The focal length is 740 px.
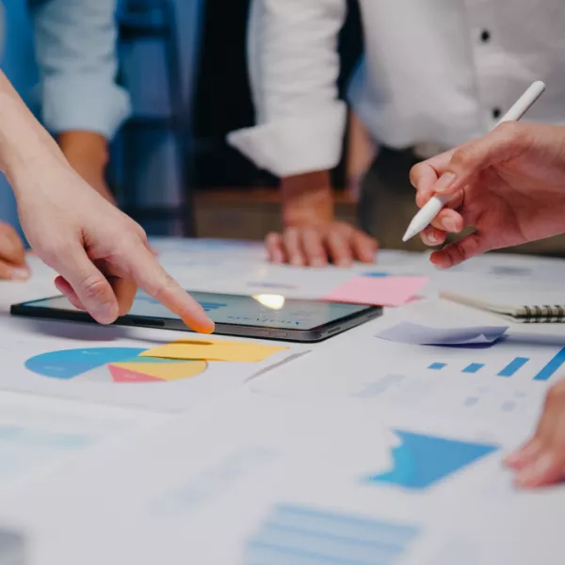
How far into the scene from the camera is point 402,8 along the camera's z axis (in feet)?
4.02

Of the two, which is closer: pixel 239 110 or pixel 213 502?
pixel 213 502

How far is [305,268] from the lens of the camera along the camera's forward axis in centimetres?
107

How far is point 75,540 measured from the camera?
29 cm

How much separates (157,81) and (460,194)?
4.87 feet

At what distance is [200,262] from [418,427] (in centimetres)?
76

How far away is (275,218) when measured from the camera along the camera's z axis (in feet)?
9.16

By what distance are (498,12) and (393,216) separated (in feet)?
1.34

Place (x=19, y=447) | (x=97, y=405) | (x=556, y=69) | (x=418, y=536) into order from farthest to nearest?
(x=556, y=69)
(x=97, y=405)
(x=19, y=447)
(x=418, y=536)

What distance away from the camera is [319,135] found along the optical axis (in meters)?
1.35

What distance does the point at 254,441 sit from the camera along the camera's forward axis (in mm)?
380

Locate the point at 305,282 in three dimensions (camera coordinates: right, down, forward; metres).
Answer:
(0.03, 0.00, 0.94)

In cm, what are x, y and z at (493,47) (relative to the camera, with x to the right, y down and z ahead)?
(35, -39, 121)

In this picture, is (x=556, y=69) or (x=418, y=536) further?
(x=556, y=69)

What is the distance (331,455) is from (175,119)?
1820 millimetres

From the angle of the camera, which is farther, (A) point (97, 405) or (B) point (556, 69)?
(B) point (556, 69)

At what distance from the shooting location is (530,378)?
1.66 ft

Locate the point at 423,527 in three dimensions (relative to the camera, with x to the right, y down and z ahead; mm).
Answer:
(56, 97, 292)

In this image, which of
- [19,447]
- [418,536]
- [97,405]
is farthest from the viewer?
[97,405]

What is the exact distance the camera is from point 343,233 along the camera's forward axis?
119 centimetres

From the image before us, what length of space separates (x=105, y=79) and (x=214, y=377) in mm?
1194

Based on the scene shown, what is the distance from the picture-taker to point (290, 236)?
1.17 metres

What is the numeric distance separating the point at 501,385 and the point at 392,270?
1.84 feet
